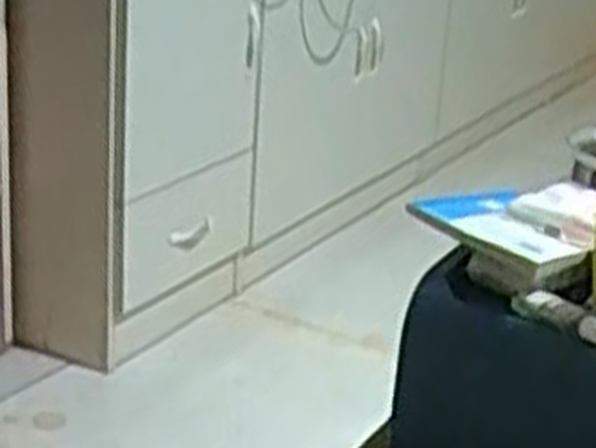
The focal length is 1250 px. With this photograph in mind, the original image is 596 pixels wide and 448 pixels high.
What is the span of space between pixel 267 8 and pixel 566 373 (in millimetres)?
1524

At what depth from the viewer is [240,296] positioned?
194.1 centimetres

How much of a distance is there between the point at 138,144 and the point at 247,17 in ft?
1.447

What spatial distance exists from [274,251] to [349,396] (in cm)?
33.0

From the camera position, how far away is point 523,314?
701mm

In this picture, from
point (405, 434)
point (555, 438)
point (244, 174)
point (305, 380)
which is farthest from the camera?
point (244, 174)

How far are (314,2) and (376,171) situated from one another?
0.337 meters

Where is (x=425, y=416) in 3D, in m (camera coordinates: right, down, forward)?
(0.077, 0.117, 0.763)

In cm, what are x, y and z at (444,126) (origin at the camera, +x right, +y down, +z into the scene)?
(32.6, -21.6, 279.6)

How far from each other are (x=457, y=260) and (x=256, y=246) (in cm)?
124.6

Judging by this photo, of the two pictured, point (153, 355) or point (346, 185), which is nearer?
point (153, 355)

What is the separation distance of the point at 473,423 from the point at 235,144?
130.7 cm

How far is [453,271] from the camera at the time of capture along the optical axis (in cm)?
74.6

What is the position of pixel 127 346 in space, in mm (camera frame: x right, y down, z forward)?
(-235, 169, 1718)

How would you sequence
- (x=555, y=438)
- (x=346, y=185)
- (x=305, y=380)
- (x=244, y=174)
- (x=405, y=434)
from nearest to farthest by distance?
1. (x=555, y=438)
2. (x=405, y=434)
3. (x=305, y=380)
4. (x=244, y=174)
5. (x=346, y=185)

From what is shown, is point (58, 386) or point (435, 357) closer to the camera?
point (435, 357)

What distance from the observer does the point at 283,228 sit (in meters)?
2.073

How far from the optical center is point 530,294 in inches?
27.99

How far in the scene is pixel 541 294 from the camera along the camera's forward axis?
71.3 cm

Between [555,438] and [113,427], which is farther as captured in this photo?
[113,427]

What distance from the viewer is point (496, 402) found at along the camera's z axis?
0.733 metres

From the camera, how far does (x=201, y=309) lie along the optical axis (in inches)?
71.82

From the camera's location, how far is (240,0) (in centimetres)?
209.0
